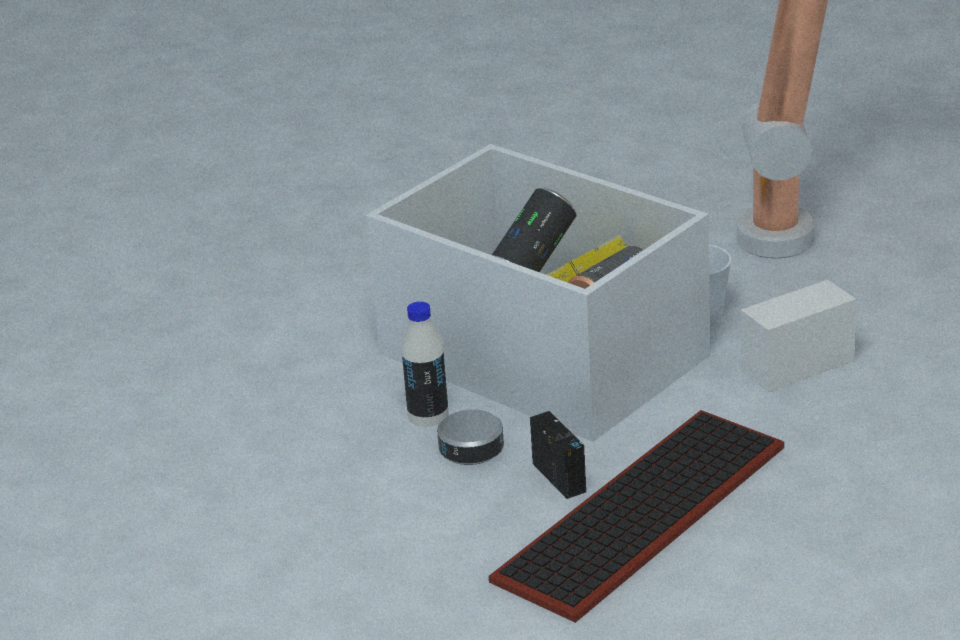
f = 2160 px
> Depth to the box seen at (798, 335), please. Use a full sentence.
The box seen at (798, 335) appears at a camera distance of 9.4 ft.
> Q: distance between the box seen at (798, 335) and the can seen at (537, 230)? Use a full sentence.
Measured point to point, the box seen at (798, 335) and the can seen at (537, 230) are 1.2 ft apart.
> Guess how far the bottle seen at (424, 368) is from the lens. Use a full sentence.
The depth of the bottle seen at (424, 368) is 9.2 ft.
> Tell me the distance from the camera to the can seen at (537, 230). Use a full sentence.
The depth at the can seen at (537, 230) is 9.4 ft.
> So how far away from us is pixel (5, 488) in this picture? Use a full sentence.
The depth at pixel (5, 488) is 9.2 ft.
> What depth would a depth sensor at the camera report for pixel (809, 347)? Use a full sentence.
The distance from the camera to pixel (809, 347) is 9.4 ft.
> Which of the two, pixel (941, 175) or pixel (560, 274), is further from the camera? Use a full sentence.
Of the two, pixel (941, 175) and pixel (560, 274), the farther is pixel (941, 175).
